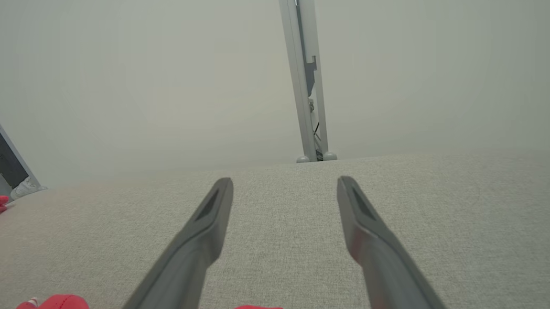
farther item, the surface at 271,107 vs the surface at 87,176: the surface at 87,176
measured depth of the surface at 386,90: 61.3 cm
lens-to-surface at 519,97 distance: 55.6 cm
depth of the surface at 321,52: 60.9 cm
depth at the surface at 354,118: 65.8 cm
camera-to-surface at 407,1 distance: 53.3 cm
